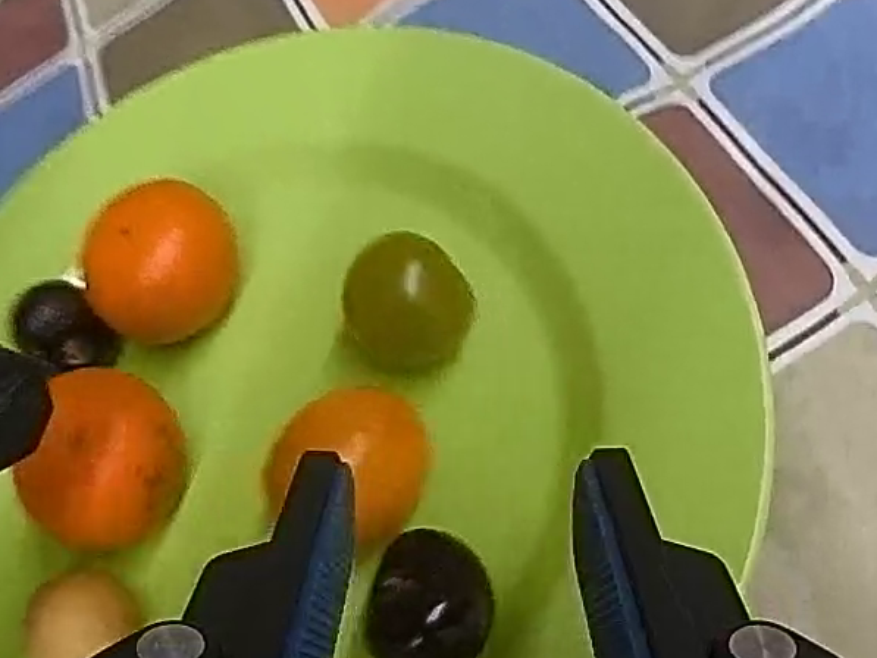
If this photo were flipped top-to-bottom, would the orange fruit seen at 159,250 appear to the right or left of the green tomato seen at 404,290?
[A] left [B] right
A
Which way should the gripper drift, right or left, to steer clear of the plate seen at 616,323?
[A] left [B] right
A
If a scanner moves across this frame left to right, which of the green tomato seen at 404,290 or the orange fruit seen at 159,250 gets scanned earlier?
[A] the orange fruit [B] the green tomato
A
